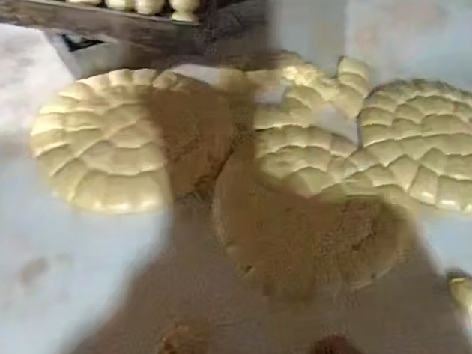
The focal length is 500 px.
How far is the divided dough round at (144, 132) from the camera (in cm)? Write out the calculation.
Endpoints: (30, 139), (232, 139)
True size ≈ 31.4 cm
Apparent size = 232 − 30 = 202 px
Depth = focal length × true size ÷ apparent size = 500 × 31.4 ÷ 202 = 77.7 cm
